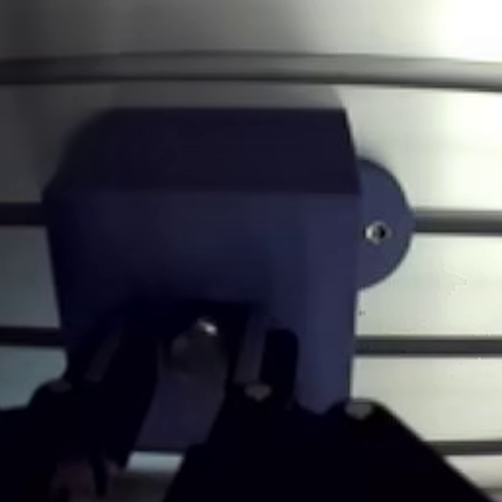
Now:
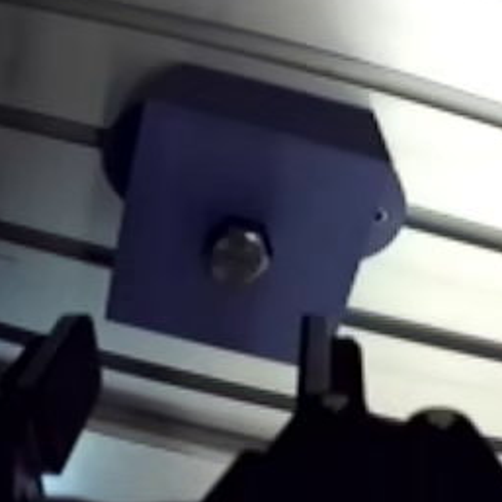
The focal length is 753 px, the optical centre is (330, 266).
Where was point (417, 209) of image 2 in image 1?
[424, 211]
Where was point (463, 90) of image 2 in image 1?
[440, 58]
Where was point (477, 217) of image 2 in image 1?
[492, 204]
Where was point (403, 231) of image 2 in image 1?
[415, 239]
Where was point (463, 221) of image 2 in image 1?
[478, 210]
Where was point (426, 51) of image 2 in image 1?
[382, 23]
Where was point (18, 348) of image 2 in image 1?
hidden
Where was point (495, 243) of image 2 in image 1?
out of view
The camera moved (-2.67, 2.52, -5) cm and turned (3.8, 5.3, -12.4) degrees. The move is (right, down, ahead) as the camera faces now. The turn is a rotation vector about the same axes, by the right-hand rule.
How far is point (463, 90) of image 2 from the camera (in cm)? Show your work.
Match in image 1: (440, 58)
Lens distortion: too large to triangulate
Depth ≈ 27.9 cm
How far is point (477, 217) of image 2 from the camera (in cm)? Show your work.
Match in image 1: (492, 204)
Lens distortion: small
With the camera's turn undone = (492, 204) rotated by (-3.8, -5.3, 12.4) degrees = (425, 282)
Parallax in y = 282 − 217 = 65 px
Pixels from centre = 282 − 266 = 16 px
Depth = (focal length × move down − pixels from centre × move ahead) ÷ parallax = (753 × 2.52 − 16 × (-5)) ÷ 65 = (1897.56 − (-80)) ÷ 65 = 1977.56 ÷ 65 = 30.4 cm
